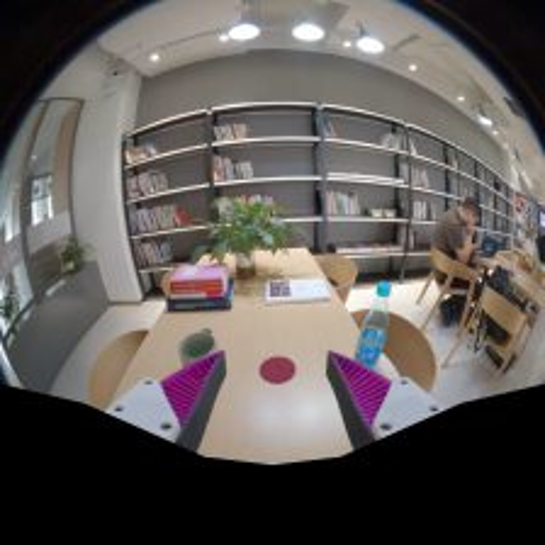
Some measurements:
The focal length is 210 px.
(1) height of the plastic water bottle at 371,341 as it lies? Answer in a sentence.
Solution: It stands 216 mm high.
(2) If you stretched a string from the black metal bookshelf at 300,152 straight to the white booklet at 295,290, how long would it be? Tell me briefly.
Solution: Straight line: 1856 mm.
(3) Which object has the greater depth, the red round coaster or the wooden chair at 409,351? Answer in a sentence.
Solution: It's the wooden chair.
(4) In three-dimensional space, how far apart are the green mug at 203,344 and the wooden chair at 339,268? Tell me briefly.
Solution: approx 974 mm
